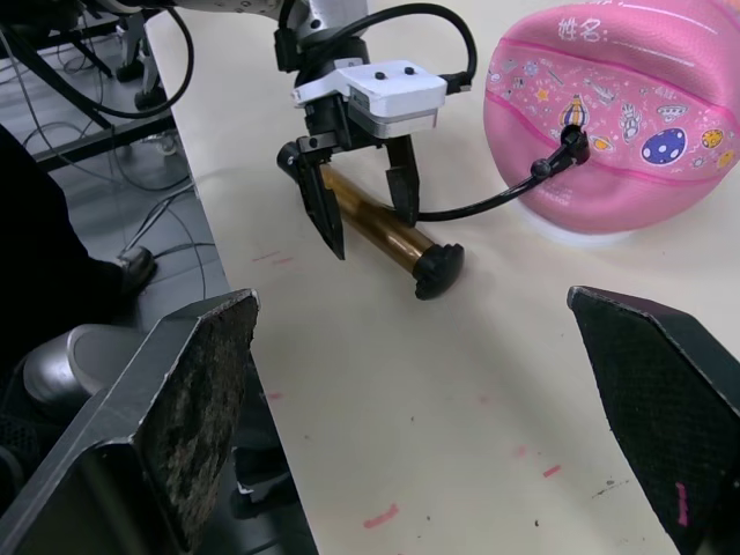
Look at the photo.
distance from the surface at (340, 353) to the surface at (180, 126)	0.324 m
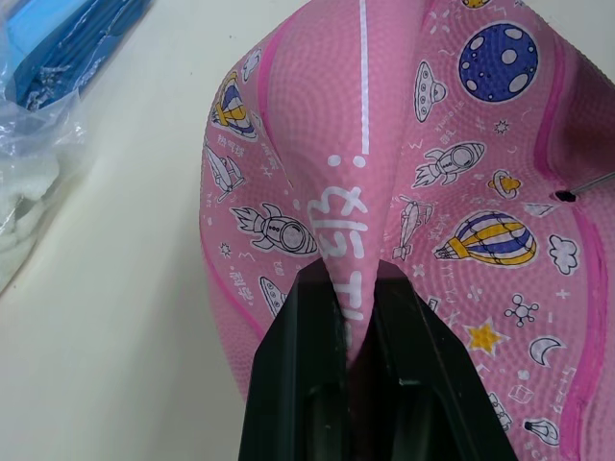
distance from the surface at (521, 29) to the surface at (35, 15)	0.420 m
